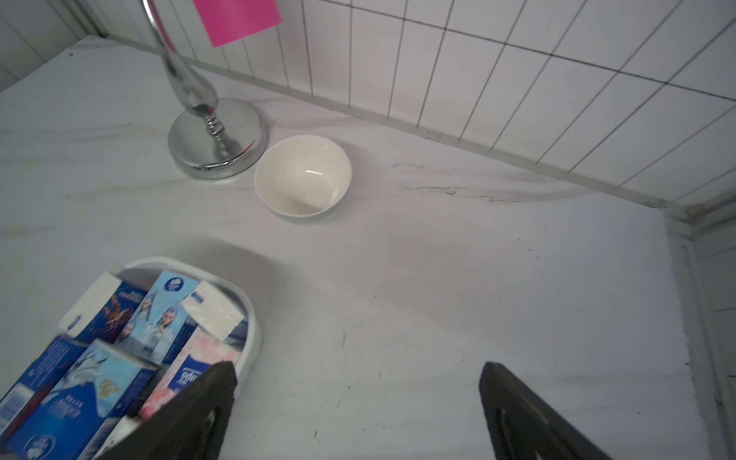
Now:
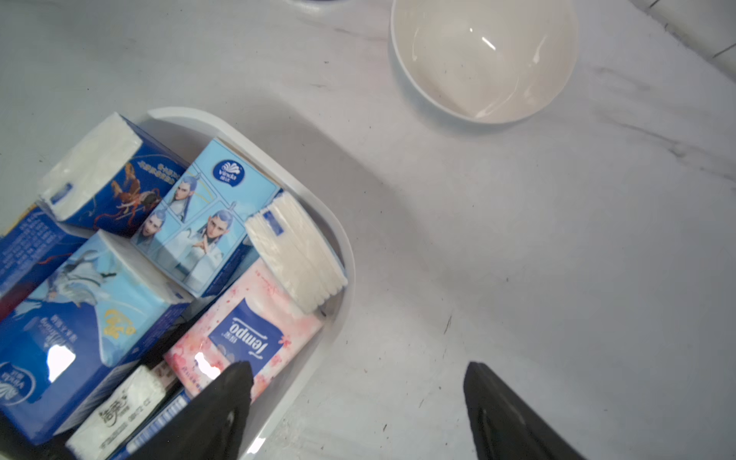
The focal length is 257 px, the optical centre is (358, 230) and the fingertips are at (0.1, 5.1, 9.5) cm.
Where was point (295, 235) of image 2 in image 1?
[210, 301]
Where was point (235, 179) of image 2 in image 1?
[178, 287]
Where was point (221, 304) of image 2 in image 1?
[175, 363]
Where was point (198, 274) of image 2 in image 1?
[158, 349]
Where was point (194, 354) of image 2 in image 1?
[158, 401]
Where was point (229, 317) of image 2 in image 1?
[180, 369]
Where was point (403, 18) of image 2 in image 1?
[263, 176]
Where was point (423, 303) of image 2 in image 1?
[323, 331]
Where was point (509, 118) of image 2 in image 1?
[332, 205]
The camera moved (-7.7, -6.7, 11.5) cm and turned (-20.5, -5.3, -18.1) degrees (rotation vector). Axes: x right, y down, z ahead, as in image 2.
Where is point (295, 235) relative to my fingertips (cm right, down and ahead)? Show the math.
Same point in image 1: (210, 301)
Lens distortion: small, but non-square pixels can throw off triangulation
Estimated depth ≈ 12.1 cm
Right of the camera = (x - centre x) · depth / focal length = (295 - 358) · 12.1 / 257 = -3.0 cm
Down from the camera = (y - centre y) · depth / focal length = (235 - 230) · 12.1 / 257 = 0.2 cm
Offset = (right, down, depth) - fingertips = (-3.0, 0.2, 12.1) - (0.1, 5.1, 9.5) = (-3.1, -4.9, 2.6) cm
If I closed now, would that point be between the fingertips? no
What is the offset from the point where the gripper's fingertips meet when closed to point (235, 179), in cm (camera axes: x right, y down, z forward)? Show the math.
Same point in image 1: (178, 287)
Lens distortion: small, but non-square pixels can throw off triangulation
Estimated depth ≈ 14.8 cm
Right of the camera ≈ -7.1 cm
Down from the camera ≈ -2.7 cm
Offset = (right, down, depth) - fingertips = (-7.1, -2.7, 14.8) - (0.1, 5.1, 9.5) = (-7.2, -7.8, 5.3) cm
If I closed now, would that point be between the fingertips? no
